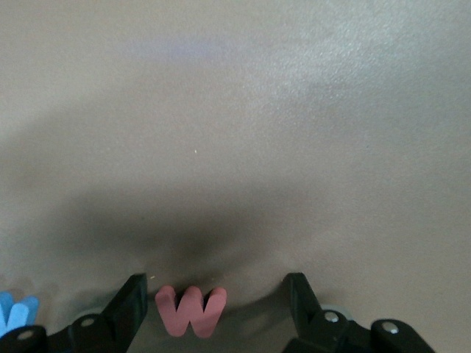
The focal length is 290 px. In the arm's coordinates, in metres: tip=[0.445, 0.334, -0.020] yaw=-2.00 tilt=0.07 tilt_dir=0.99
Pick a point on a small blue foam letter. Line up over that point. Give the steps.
Small blue foam letter: at (18, 314)
Going straight down, the gripper lands at: (218, 281)
Gap right in the picture ~ -0.101 m
Gap up in the picture ~ -0.008 m
Picture right, in the arm's axes = (cos(yaw), sin(yaw)) = (cos(-2.00), sin(-2.00)) = (-0.416, -0.909)
Picture up, in the arm's axes = (-sin(yaw), cos(yaw)) = (0.909, -0.416)
Move = gap right * picture right + gap up * picture up = -0.101 * (-0.416, -0.909) + (-0.008) * (0.909, -0.416) = (0.035, 0.095) m
Target = tip + move = (0.445, 0.334) + (0.035, 0.095) = (0.480, 0.429) m
Distance to move = sqrt(0.035**2 + 0.095**2) = 0.101 m
Lined up before the move (within 0.02 m)? 0.101 >= 0.02, so no
